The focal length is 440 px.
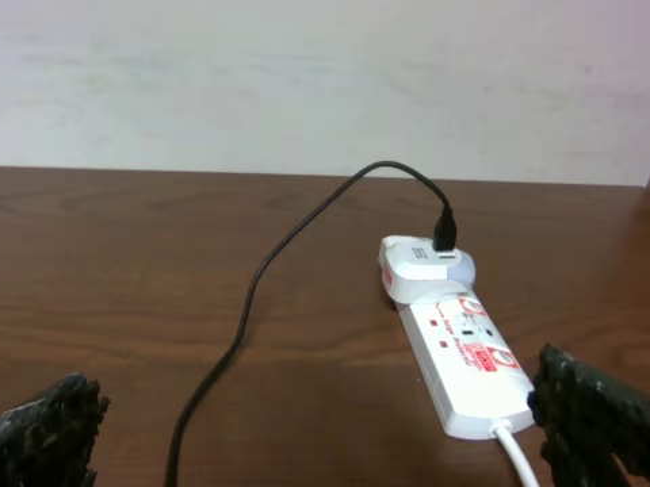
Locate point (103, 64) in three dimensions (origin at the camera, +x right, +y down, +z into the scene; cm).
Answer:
(-27.2, -22.1, 52.1)

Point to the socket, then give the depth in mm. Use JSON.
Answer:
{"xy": [465, 355], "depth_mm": 305}

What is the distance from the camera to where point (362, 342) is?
0.34m

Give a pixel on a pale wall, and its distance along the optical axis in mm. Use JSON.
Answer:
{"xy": [275, 68], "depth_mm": 546}

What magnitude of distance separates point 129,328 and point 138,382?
0.06 meters

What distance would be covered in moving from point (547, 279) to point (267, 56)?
1.329 ft

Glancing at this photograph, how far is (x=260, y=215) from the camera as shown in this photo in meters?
0.51

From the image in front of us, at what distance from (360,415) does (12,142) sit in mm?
570

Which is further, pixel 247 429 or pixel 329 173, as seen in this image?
pixel 329 173

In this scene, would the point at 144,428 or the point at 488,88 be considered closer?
the point at 144,428

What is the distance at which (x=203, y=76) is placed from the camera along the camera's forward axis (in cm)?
54.2

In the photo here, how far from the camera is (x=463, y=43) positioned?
21.82 inches

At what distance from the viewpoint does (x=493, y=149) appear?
2.077 feet

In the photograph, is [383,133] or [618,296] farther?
[383,133]

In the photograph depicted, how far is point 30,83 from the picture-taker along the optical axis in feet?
1.71

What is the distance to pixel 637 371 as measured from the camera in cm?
34.4

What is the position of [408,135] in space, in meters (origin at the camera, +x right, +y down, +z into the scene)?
(0.113, -0.148, 0.610)

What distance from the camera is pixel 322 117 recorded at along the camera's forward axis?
585 millimetres

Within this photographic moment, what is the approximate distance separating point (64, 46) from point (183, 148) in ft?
0.59
